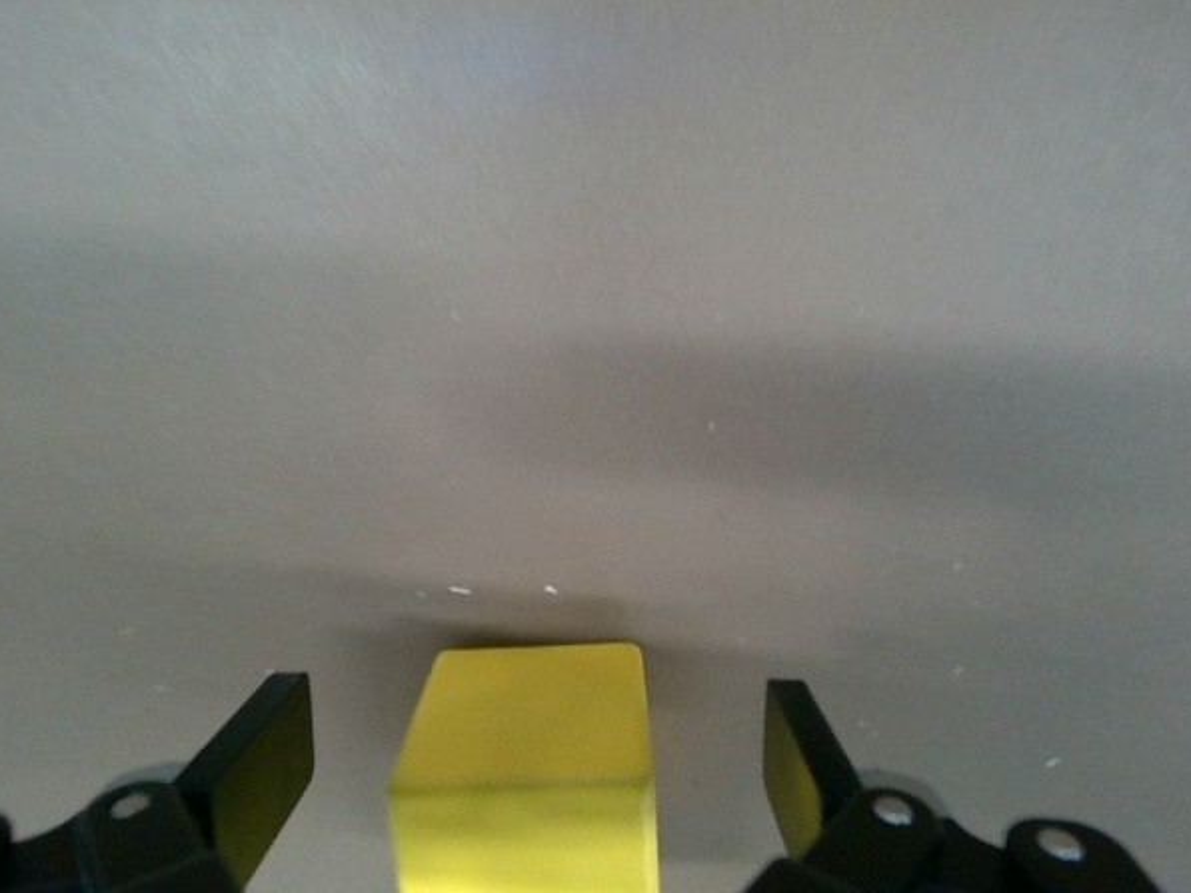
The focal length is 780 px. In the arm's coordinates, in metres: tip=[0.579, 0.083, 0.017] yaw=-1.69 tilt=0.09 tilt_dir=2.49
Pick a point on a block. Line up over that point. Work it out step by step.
Block: at (528, 772)
Where the gripper would land: (545, 698)
Gap right in the image: about -0.001 m
Gap up in the image: about -0.002 m
Image right, in the arm's axes = (cos(yaw), sin(yaw)) = (cos(-1.69), sin(-1.69)) = (-0.119, -0.993)
Image up, in the arm's axes = (-sin(yaw), cos(yaw)) = (0.993, -0.119)
Move = gap right * image right + gap up * image up = -0.001 * (-0.119, -0.993) + (-0.002) * (0.993, -0.119) = (-0.002, 0.001) m
New position = tip + move = (0.579, 0.083) + (-0.002, 0.001) = (0.577, 0.084) m
Distance to move = sqrt((-0.002)^2 + 0.001^2) = 0.002 m
Already lined up (within 0.02 m)? 0.002 < 0.02, so yes
